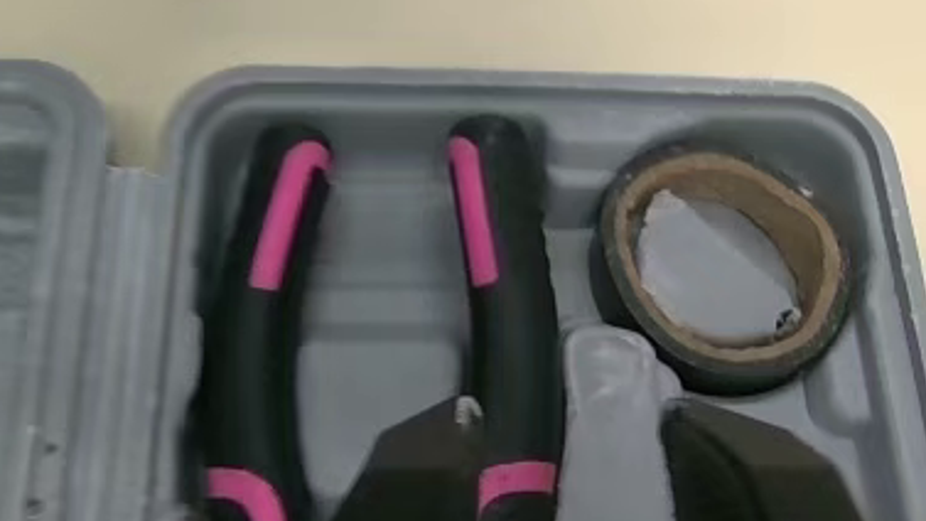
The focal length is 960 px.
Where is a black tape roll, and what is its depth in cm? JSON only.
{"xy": [698, 173], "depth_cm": 16.2}
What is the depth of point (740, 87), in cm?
16.0
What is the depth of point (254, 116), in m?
0.15
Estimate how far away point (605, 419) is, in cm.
14.3
